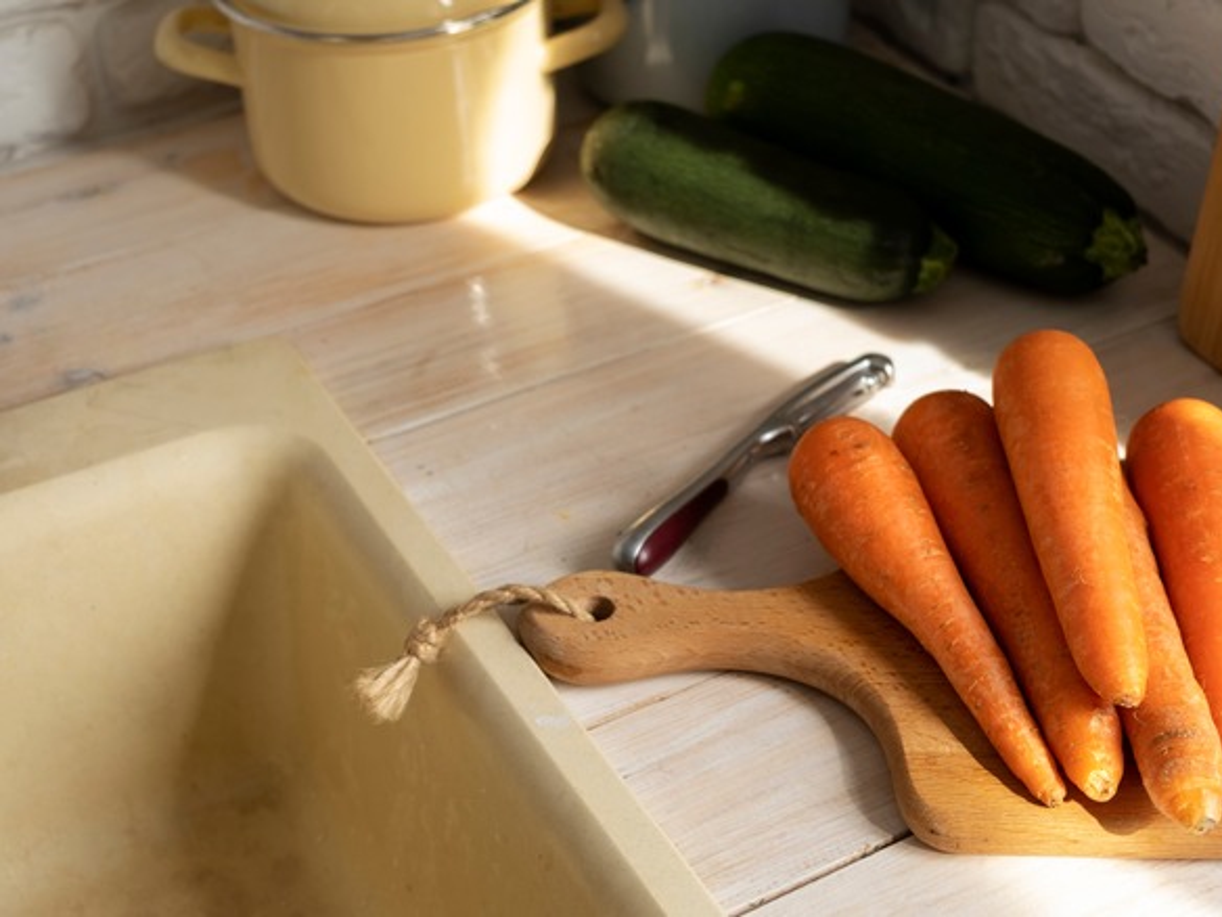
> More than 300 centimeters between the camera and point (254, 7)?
No
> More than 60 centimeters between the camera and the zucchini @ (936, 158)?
Yes
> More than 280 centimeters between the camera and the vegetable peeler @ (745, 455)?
No
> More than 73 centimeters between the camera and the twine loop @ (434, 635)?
Yes
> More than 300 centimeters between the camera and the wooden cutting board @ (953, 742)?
No
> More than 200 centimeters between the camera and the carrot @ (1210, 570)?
No
